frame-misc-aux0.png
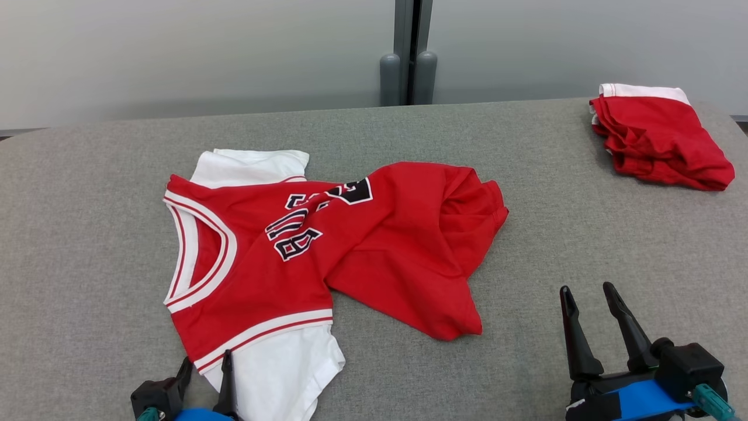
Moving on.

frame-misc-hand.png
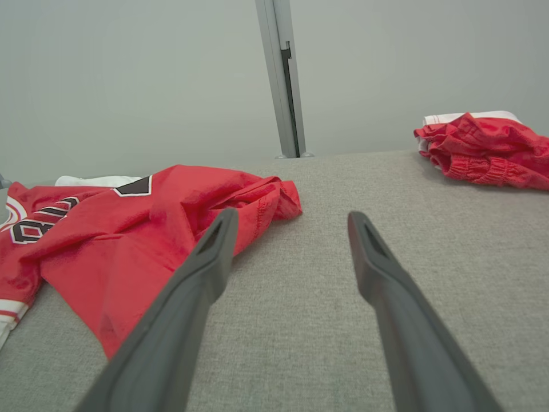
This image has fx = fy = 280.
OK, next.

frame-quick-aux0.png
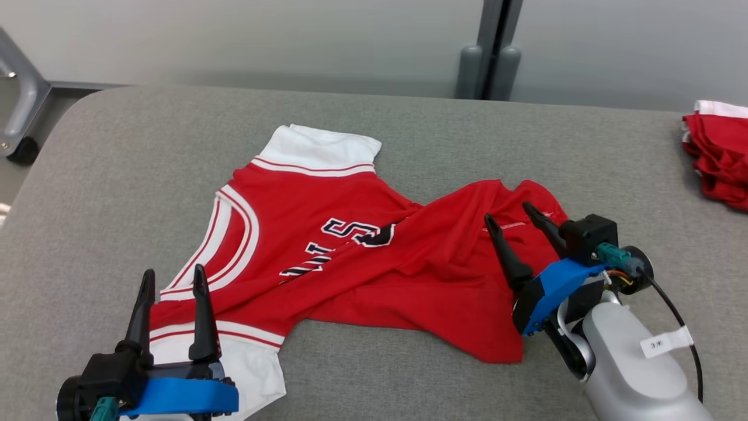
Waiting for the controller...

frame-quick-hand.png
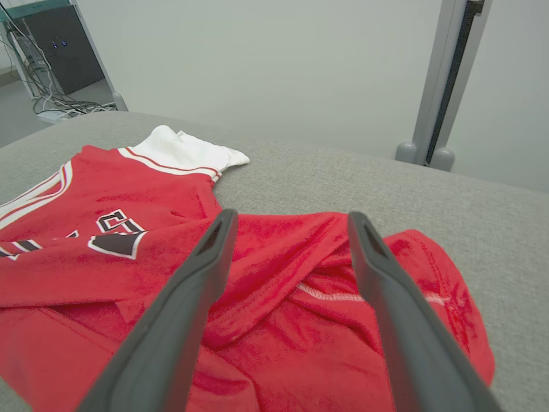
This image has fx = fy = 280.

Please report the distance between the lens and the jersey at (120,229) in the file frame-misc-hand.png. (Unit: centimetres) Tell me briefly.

Estimated at 27.8 centimeters.

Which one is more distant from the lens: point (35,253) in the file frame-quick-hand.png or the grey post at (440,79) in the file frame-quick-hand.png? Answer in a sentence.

The grey post at (440,79) in the file frame-quick-hand.png is further.

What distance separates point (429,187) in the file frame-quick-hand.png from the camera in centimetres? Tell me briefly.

25.9 centimeters, roughly.

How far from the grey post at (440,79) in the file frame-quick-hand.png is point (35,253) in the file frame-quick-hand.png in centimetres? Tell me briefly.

Estimated: 56.5 centimeters.

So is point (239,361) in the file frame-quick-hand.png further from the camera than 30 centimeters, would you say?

no

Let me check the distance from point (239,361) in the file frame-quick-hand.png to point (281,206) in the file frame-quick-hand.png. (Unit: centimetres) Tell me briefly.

Close to 13.0 centimeters.

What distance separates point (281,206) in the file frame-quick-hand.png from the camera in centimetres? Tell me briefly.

Roughly 24.7 centimeters from the viewpoint.

